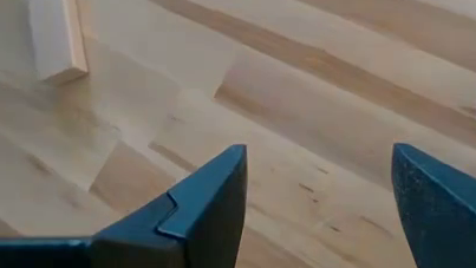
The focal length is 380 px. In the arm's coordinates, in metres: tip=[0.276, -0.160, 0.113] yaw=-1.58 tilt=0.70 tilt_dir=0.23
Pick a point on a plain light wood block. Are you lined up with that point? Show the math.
Plain light wood block: pixel (52, 5)
Where the gripper would land if lowered vertically: (348, 191)
Gap right in the picture ≈ -0.217 m
Gap up in the picture ≈ 0.140 m
Picture right, in the arm's axes = (cos(yaw), sin(yaw)) = (cos(-1.58), sin(-1.58)) = (-0.009, -1.000)
Picture up, in the arm's axes = (-sin(yaw), cos(yaw)) = (1.000, -0.009)
Move = gap right × picture right + gap up × picture up = -0.217 × (-0.009, -1.000) + 0.140 × (1.000, -0.009) = (0.142, 0.216) m
Goal = tip + move = (0.276, -0.160) + (0.142, 0.216) = (0.418, 0.056) m
Length of the move = √(0.142² + 0.216²) = 0.258 m
Lined up (within 0.02 m)? 0.258 ≥ 0.02, so no
